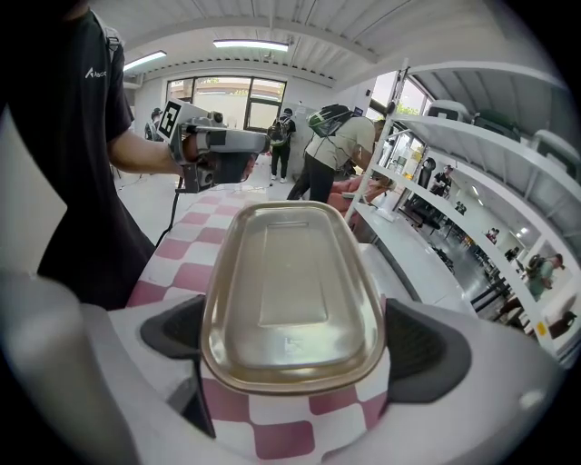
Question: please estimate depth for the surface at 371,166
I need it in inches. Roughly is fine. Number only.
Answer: 40

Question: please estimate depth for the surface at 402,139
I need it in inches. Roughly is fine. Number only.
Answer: 157

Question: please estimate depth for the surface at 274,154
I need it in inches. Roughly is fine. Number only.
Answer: 127

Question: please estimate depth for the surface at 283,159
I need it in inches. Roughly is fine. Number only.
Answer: 129

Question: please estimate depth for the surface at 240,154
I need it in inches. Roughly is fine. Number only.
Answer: 7

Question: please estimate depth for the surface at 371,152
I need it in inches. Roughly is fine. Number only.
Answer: 43

